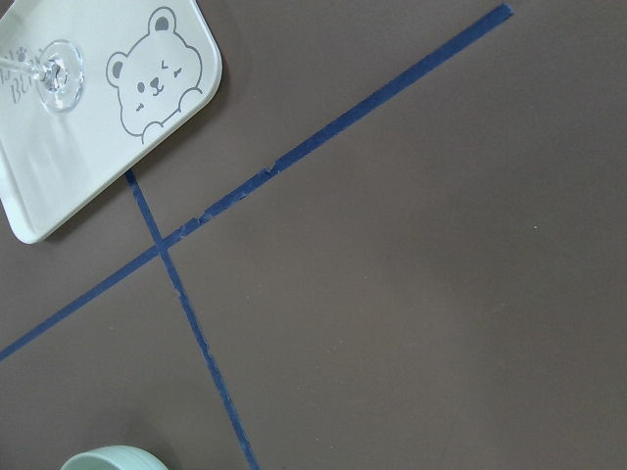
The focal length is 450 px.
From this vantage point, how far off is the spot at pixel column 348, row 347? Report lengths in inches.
13.2 inches
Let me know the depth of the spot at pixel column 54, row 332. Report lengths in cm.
48.3 centimetres
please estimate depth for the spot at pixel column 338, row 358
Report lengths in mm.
338 millimetres
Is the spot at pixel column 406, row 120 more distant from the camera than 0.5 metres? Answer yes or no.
no
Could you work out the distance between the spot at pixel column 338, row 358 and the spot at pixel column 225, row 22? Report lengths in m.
0.278 metres
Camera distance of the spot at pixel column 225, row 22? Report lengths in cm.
36.2 centimetres
